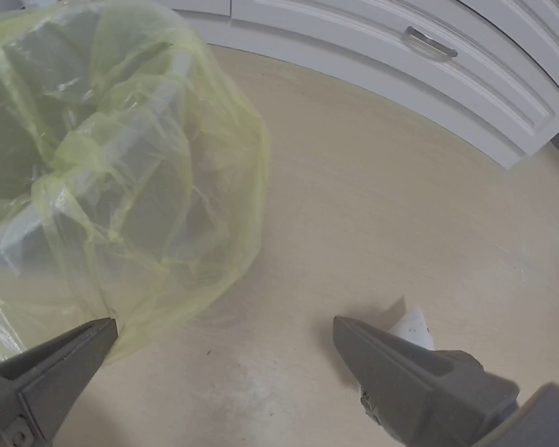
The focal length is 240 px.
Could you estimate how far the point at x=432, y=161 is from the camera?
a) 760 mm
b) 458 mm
b
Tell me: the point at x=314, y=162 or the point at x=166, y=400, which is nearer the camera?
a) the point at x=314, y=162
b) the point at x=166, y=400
b
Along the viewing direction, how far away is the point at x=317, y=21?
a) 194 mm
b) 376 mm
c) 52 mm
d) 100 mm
b
